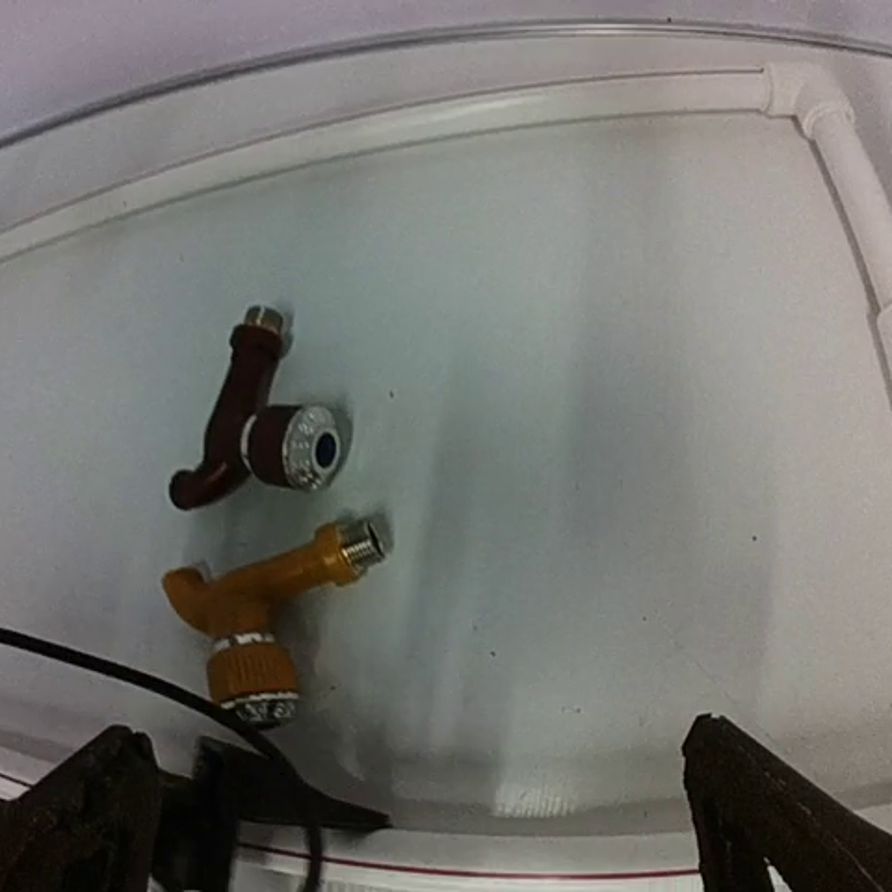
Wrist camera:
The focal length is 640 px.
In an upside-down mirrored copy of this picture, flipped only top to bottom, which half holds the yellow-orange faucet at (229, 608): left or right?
Left
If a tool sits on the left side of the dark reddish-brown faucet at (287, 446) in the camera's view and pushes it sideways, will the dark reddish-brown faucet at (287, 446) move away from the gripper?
No
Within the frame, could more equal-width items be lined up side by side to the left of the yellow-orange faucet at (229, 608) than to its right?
No
